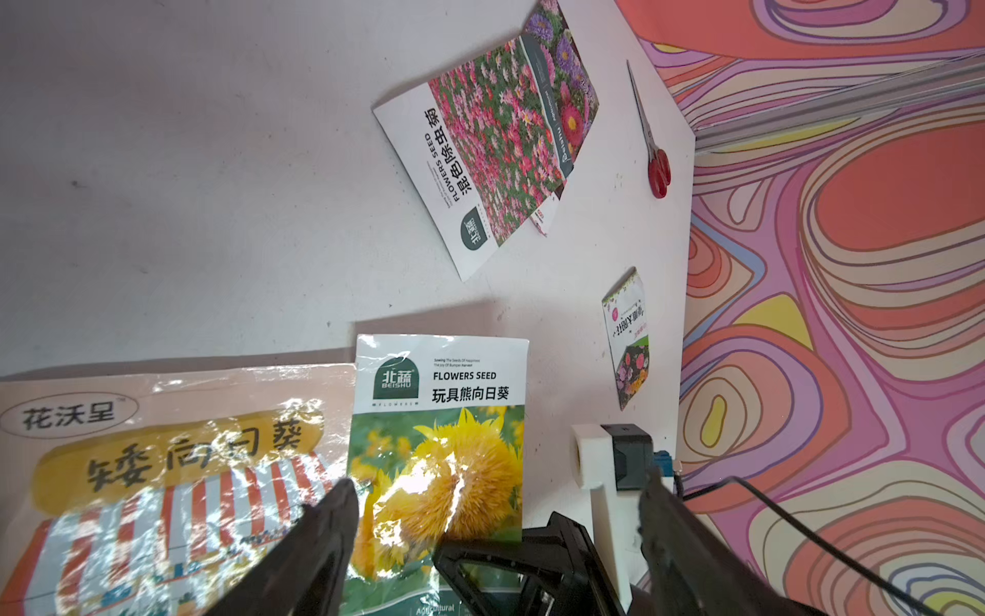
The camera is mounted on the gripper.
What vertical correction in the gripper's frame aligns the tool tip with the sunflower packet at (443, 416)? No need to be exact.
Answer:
Move 7 cm down.
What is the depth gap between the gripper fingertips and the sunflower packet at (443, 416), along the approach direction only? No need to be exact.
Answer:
I'd say 10 cm.
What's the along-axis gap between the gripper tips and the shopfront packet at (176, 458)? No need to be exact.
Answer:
3 cm forward.
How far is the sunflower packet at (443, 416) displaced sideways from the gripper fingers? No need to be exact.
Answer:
3 cm to the left, roughly.
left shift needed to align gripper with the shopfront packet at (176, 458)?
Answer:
yep
